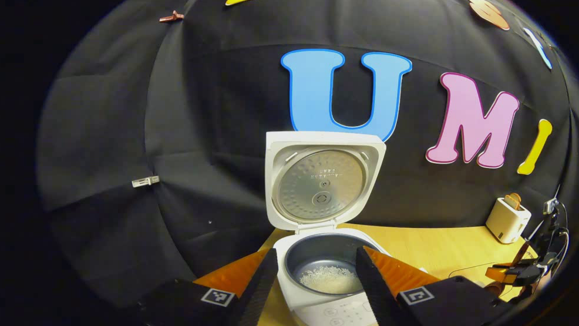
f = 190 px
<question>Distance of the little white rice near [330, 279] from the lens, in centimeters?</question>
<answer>Roughly 33.6 cm from the viewpoint.</answer>
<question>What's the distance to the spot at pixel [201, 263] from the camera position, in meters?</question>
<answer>0.608 m or so.</answer>
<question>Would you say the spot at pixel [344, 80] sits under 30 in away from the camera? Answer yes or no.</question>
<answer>Yes.</answer>
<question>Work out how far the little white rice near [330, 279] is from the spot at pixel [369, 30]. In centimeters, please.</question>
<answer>The distance is about 65.8 cm.</answer>
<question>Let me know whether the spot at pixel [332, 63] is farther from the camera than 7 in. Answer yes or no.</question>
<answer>Yes.</answer>
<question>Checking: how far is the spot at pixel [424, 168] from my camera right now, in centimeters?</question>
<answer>I'd say 42.5 cm.</answer>
